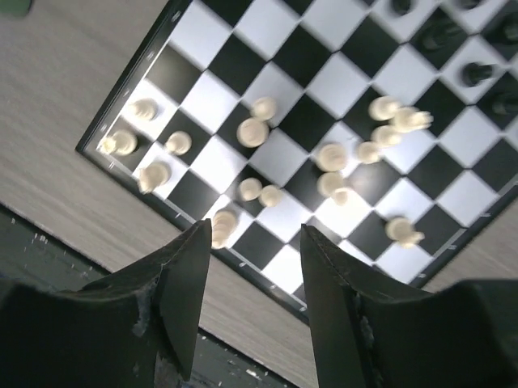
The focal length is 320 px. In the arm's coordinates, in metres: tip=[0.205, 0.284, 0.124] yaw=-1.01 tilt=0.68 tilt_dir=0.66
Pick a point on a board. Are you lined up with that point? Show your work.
Board: pixel (324, 56)
Where the gripper would land if lowered straight down: (265, 196)
Gap right in the picture ~ 0.038 m
Gap up in the picture ~ 0.095 m
Picture right, in the arm's axes = (cos(yaw), sin(yaw)) = (cos(-1.01), sin(-1.01)) = (0.532, -0.847)
Picture up, in the arm's axes = (-sin(yaw), cos(yaw)) = (0.847, 0.532)
Move = gap right * picture right + gap up * picture up = 0.038 * (0.532, -0.847) + 0.095 * (0.847, 0.532) = (0.101, 0.018) m
Target = tip + move = (0.205, 0.284) + (0.101, 0.018) = (0.306, 0.302) m
Distance to move = sqrt(0.101**2 + 0.018**2) = 0.103 m
Lined up (within 0.02 m)? 0.103 >= 0.02, so no
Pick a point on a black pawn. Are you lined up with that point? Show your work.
Black pawn: pixel (475, 73)
Where the gripper would land if lowered straight down: (265, 196)
Gap right in the picture ~ 0.133 m
Gap up in the picture ~ 0.083 m
Picture right, in the arm's axes = (cos(yaw), sin(yaw)) = (cos(-1.01), sin(-1.01)) = (0.532, -0.847)
Picture up, in the arm's axes = (-sin(yaw), cos(yaw)) = (0.847, 0.532)
Move = gap right * picture right + gap up * picture up = 0.133 * (0.532, -0.847) + 0.083 * (0.847, 0.532) = (0.141, -0.068) m
Target = tip + move = (0.205, 0.284) + (0.141, -0.068) = (0.346, 0.216) m
Distance to move = sqrt(0.141**2 + (-0.068)**2) = 0.157 m
Lined up (within 0.02 m)? 0.157 >= 0.02, so no
